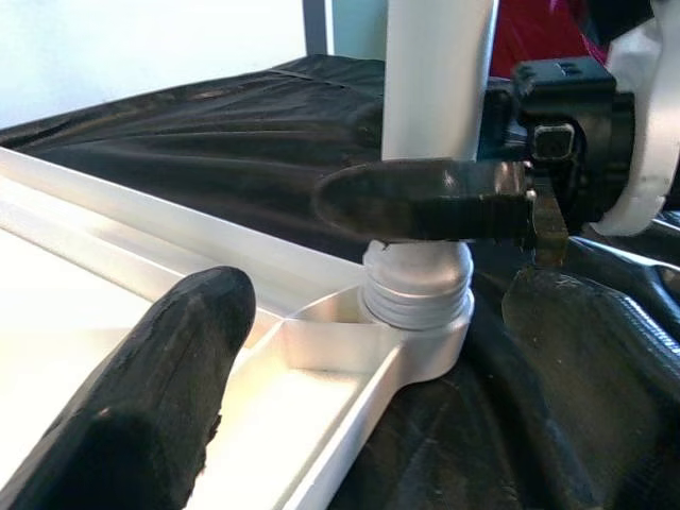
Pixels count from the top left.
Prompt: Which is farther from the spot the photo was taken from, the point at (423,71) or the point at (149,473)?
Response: The point at (423,71)

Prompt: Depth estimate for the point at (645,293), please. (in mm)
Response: Approximately 245 mm

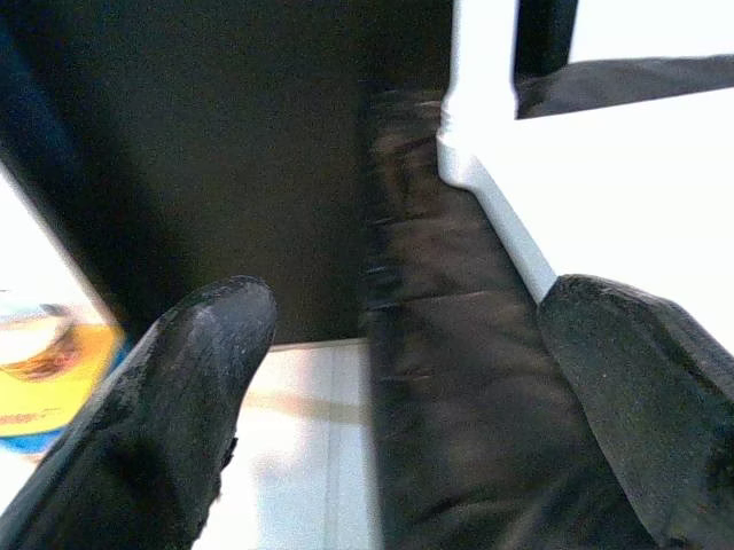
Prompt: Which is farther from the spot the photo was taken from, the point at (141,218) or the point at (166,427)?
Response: The point at (141,218)

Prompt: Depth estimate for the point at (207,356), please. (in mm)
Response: Approximately 73 mm

